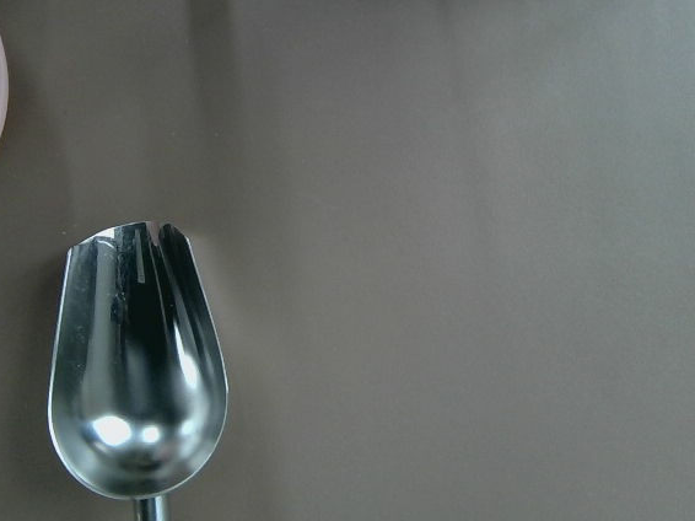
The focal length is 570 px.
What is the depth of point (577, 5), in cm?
33.3
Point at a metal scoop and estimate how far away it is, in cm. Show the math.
Location: (139, 388)
Endpoints: (128, 498), (155, 224)
Apparent span = sqrt((155 - 128)**2 + (498 - 224)**2) = 275 px
Actual span ~ 14.7 cm
Distance = focal length * actual span / apparent span = 570 * 14.7 / 275 = 30.5 cm
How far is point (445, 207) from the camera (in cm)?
33.6
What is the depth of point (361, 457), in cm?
33.7
